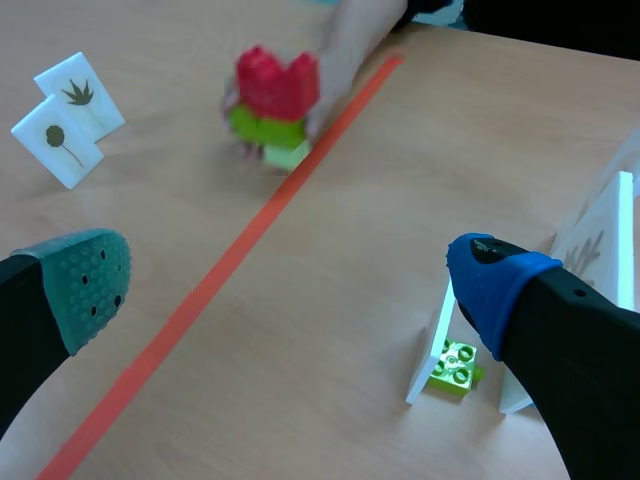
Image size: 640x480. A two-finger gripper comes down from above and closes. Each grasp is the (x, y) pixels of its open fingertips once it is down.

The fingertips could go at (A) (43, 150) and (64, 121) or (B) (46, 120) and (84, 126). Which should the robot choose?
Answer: B

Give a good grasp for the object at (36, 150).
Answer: [[30, 166], [76, 107]]

